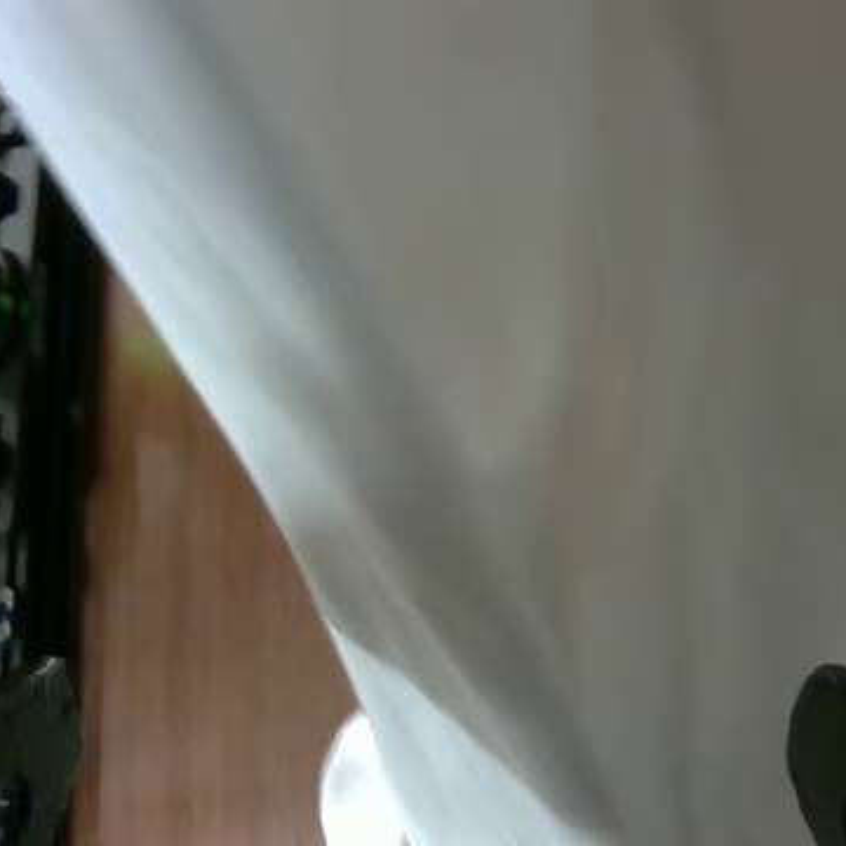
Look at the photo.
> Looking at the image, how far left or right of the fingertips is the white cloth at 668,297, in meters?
0.065 m right.
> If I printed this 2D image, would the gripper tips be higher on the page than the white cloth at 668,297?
No.
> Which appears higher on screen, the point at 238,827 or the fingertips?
The fingertips.
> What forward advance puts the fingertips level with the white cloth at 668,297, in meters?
~0.140 m.
